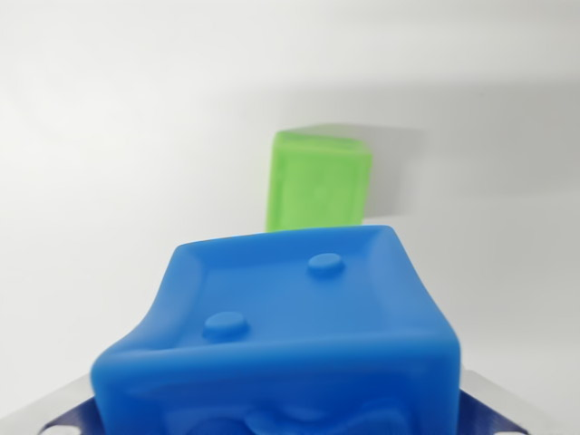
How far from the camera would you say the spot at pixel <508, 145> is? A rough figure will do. 11 inches
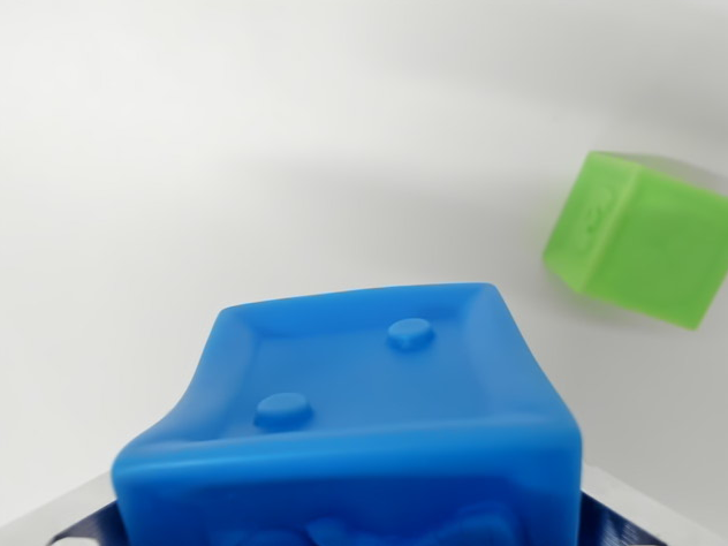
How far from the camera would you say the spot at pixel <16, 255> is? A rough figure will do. 11 inches
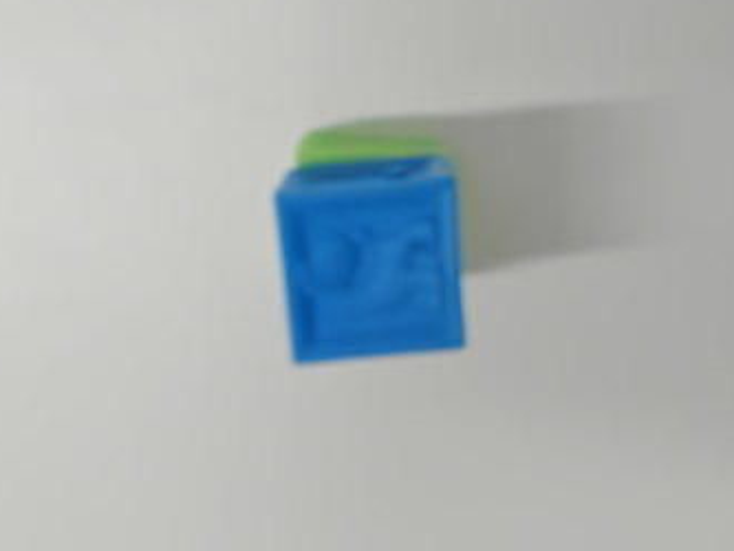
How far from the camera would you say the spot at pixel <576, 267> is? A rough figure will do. 17 inches
